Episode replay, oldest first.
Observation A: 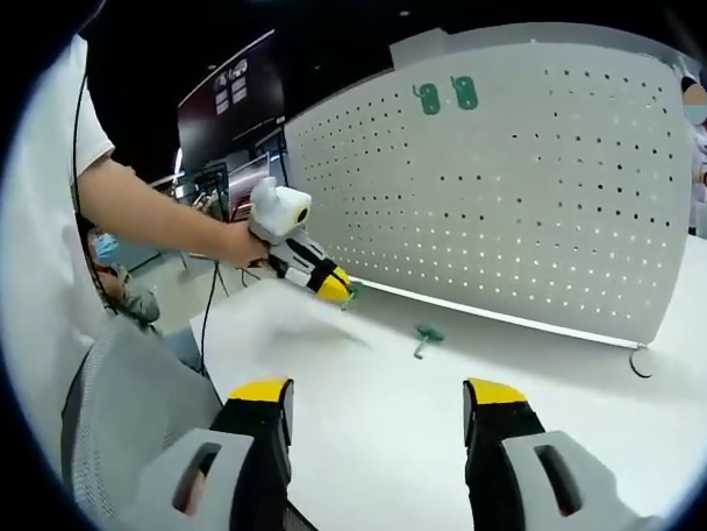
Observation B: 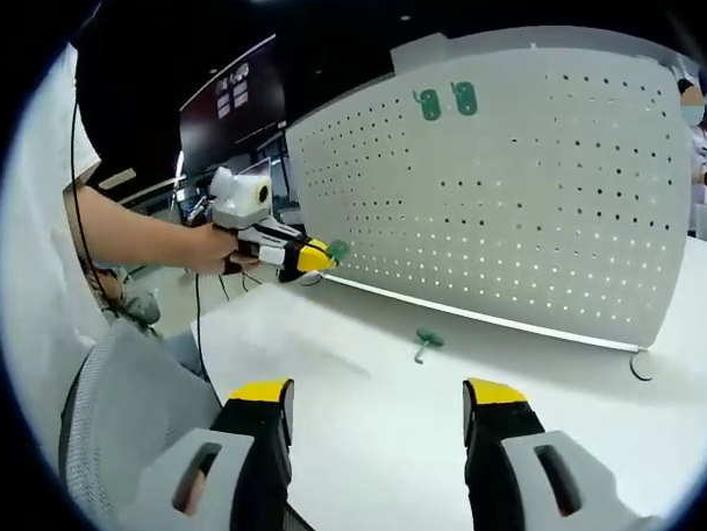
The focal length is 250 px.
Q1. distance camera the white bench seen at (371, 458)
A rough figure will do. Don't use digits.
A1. Eighteen centimetres

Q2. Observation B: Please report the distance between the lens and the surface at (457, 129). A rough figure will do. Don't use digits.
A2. Twenty-five centimetres

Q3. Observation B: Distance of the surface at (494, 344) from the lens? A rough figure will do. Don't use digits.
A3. Twenty-eight centimetres

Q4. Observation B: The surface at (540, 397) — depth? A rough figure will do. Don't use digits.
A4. Eighteen centimetres

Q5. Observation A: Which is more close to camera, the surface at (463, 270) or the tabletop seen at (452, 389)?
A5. The tabletop seen at (452, 389)

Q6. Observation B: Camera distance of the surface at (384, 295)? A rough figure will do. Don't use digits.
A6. Forty-eight centimetres

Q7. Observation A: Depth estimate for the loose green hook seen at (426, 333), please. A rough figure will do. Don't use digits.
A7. Thirty-three centimetres

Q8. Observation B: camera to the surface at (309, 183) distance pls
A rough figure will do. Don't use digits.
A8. Fifty-two centimetres

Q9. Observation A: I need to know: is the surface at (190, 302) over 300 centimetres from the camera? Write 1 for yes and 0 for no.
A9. 0

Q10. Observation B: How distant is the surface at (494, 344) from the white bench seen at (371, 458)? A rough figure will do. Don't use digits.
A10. Twenty-two centimetres

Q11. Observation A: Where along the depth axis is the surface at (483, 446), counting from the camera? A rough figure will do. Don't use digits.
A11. Five centimetres

